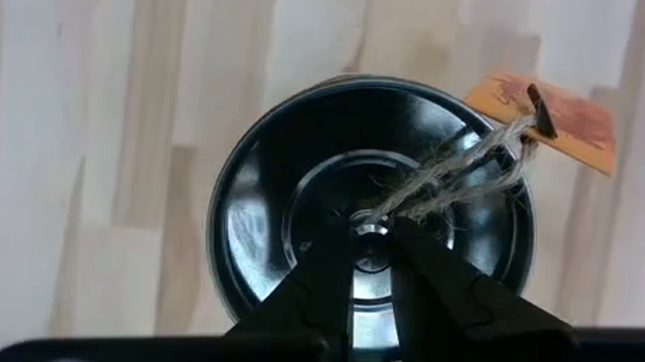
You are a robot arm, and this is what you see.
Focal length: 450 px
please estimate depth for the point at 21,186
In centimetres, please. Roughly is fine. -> ~23 cm.
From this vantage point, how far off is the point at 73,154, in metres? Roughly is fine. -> ~0.23 m.
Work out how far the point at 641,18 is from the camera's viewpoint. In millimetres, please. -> ~214 mm.
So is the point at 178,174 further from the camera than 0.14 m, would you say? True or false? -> True.
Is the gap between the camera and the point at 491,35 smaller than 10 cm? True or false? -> False.
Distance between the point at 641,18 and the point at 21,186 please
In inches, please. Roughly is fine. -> ~13 in.
